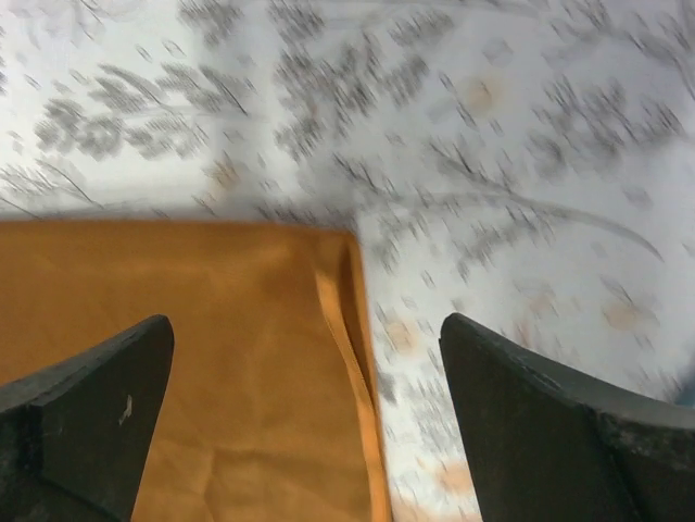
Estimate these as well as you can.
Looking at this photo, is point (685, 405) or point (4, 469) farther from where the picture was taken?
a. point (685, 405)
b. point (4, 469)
a.
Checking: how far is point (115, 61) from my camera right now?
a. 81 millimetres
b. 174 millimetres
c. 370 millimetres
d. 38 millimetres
b.
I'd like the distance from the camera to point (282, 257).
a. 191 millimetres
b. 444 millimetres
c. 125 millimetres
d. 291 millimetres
a.
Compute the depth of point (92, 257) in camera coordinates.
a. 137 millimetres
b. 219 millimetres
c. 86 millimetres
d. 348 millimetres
b.
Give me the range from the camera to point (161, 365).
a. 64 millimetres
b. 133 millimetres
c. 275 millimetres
b.
